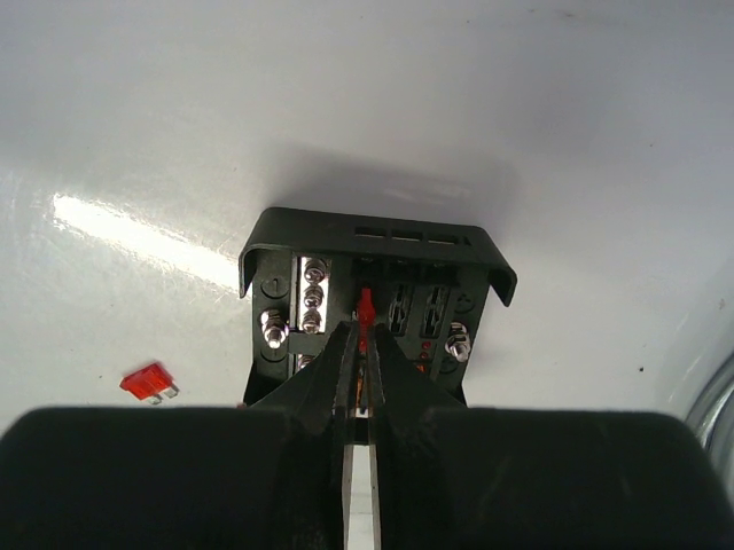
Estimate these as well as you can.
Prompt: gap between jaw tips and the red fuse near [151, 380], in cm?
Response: Right now, the red fuse near [151, 380] is 10.7 cm from the gripper tips.

